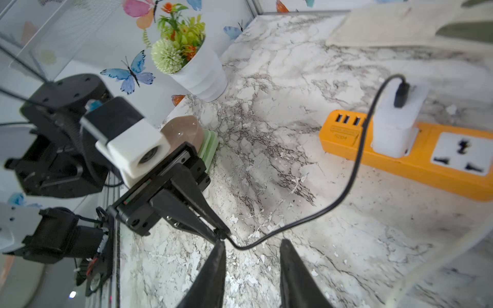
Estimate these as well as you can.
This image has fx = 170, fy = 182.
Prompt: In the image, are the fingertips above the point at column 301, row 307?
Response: Yes.

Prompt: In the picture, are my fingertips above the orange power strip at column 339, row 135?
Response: No.

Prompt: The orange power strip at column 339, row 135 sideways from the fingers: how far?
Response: That's 11.6 cm right.

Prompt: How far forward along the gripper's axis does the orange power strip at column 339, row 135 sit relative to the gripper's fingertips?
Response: 14.4 cm in the pointing direction.

